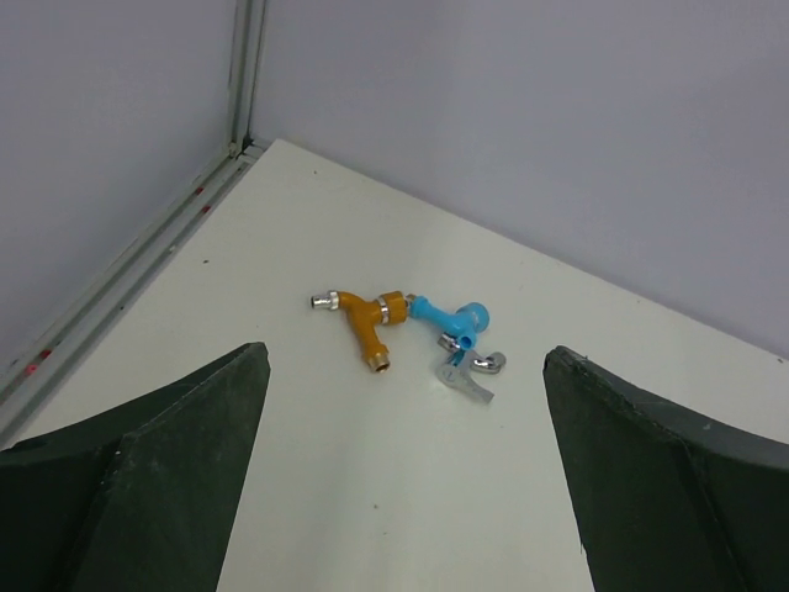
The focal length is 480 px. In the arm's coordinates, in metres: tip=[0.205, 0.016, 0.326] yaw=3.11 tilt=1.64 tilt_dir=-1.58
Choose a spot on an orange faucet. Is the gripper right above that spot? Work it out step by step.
Orange faucet: pixel (387, 308)
Spot straight below the gripper: below the picture
Error right in the picture ≈ 0.077 m
Error up in the picture ≈ 0.286 m
Picture right, in the arm's axes = (cos(yaw), sin(yaw)) = (cos(3.11), sin(3.11)) = (-1.000, 0.032)
Picture up, in the arm's axes = (-sin(yaw), cos(yaw)) = (-0.032, -1.000)
Move = error right × picture right + error up × picture up = 0.077 × (-1.000, 0.032) + 0.286 × (-0.032, -1.000) = (-0.086, -0.284) m
New position = tip + move = (0.205, 0.016) + (-0.086, -0.284) = (0.119, -0.268) m
Length of the move = √((-0.086)² + (-0.284)²) = 0.297 m
Lined up (within 0.02 m)? 0.297 ≥ 0.02, so no
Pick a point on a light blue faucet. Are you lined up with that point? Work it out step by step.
Light blue faucet: pixel (470, 321)
Spot straight below the gripper: below the picture
Error right in the picture ≈ 0.175 m
Error up in the picture ≈ 0.288 m
Picture right, in the arm's axes = (cos(yaw), sin(yaw)) = (cos(3.11), sin(3.11)) = (-1.000, 0.032)
Picture up, in the arm's axes = (-sin(yaw), cos(yaw)) = (-0.032, -1.000)
Move = error right × picture right + error up × picture up = 0.175 × (-1.000, 0.032) + 0.288 × (-0.032, -1.000) = (-0.184, -0.282) m
New position = tip + move = (0.205, 0.016) + (-0.184, -0.282) = (0.021, -0.266) m
Length of the move = √((-0.184)² + (-0.282)²) = 0.337 m
Lined up (within 0.02 m)? 0.337 ≥ 0.02, so no
